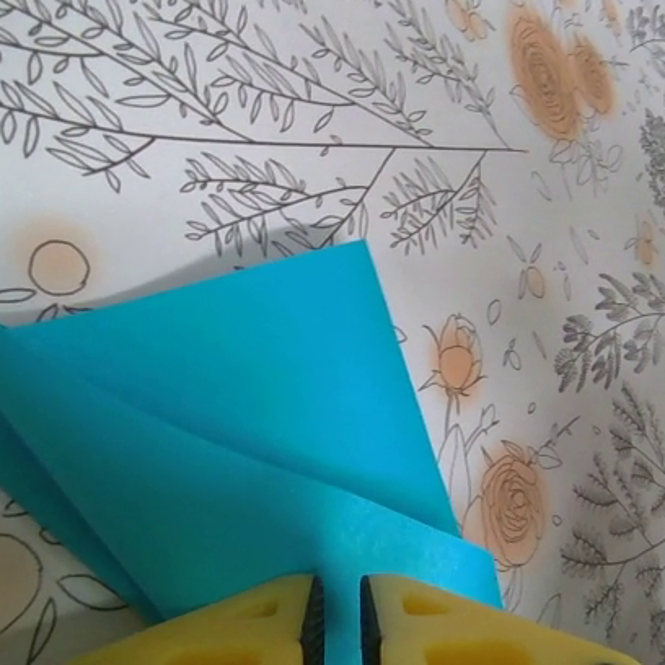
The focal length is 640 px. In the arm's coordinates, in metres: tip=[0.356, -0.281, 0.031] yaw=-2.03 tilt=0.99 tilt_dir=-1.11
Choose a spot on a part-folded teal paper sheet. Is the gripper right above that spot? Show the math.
Part-folded teal paper sheet: pixel (214, 437)
Where the gripper would land: (313, 599)
Gap right in the picture ≈ -0.016 m
Gap up in the picture ≈ 0.024 m
Picture right, in the arm's axes = (cos(yaw), sin(yaw)) = (cos(-2.03), sin(-2.03)) = (-0.443, -0.896)
Picture up, in the arm's axes = (-sin(yaw), cos(yaw)) = (0.896, -0.443)
Move = gap right * picture right + gap up * picture up = -0.016 * (-0.443, -0.896) + 0.024 * (0.896, -0.443) = (0.029, 0.004) m
Target = tip + move = (0.356, -0.281) + (0.029, 0.004) = (0.385, -0.277) m
Length of the move = sqrt(0.029^2 + 0.004^2) = 0.029 m
Lined up (within 0.02 m)? 0.029 >= 0.02, so no
